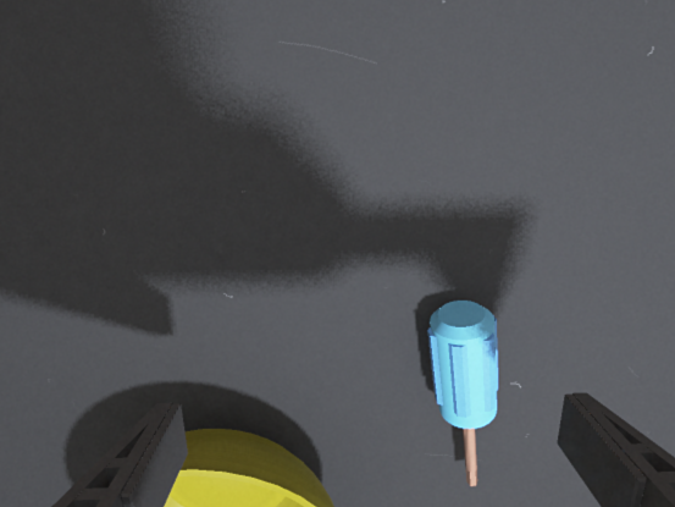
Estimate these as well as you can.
- Compute the depth of the screwdriver at pixel 465,370 in camera coordinates.
- roughly 15.2 centimetres
- Let me check the distance from the surface at 555,194 to the screwdriver at pixel 465,370.
- roughly 6.7 centimetres
- What's the distance to the surface at 277,49 from the camera position?
- roughly 12.9 centimetres
- What's the range from the camera to the surface at 194,198?
- roughly 14.8 centimetres
- What's the spatial distance between the surface at 565,1 and the surface at 12,172?
- roughly 17.2 centimetres
- The surface at 277,49 and the surface at 543,14: distance?
- roughly 7.5 centimetres
- At what distance from the camera does the surface at 555,194 appear?
- roughly 14.9 centimetres
- How far back from the lens is the surface at 543,14?
- roughly 12.6 centimetres
